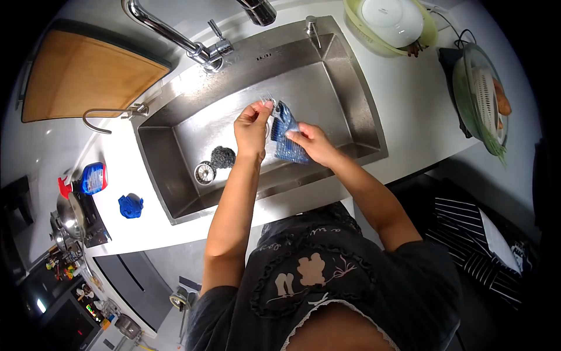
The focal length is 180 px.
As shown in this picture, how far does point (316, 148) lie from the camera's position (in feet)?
1.13

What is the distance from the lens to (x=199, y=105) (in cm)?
60.4

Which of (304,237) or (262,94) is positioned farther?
(262,94)

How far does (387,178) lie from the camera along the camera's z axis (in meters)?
0.44

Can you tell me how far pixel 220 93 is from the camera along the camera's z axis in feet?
1.90

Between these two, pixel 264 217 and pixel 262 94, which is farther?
pixel 262 94

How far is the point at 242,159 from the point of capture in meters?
0.31

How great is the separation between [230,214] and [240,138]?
0.441 ft

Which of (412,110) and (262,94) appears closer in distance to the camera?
(412,110)

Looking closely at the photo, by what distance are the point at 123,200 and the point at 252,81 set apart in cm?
68.2

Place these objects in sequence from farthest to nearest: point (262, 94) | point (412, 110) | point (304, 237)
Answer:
point (262, 94) > point (412, 110) > point (304, 237)

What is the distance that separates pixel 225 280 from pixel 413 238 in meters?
0.34

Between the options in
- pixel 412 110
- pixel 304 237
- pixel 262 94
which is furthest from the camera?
pixel 262 94

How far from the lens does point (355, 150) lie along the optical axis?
62.3 centimetres

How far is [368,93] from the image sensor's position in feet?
1.27

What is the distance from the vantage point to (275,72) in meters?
0.55

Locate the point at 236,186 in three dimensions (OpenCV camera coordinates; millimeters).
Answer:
(-62, 4, 302)

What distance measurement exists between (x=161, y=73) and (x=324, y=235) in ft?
1.98

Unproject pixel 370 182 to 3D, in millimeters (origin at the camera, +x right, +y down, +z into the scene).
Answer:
(201, -2, 331)

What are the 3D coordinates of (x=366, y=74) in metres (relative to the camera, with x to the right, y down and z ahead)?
(0.252, -0.295, 0.368)

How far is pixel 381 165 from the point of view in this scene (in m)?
0.43

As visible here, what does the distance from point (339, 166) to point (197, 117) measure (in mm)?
598

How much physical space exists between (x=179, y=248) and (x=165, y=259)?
281 millimetres
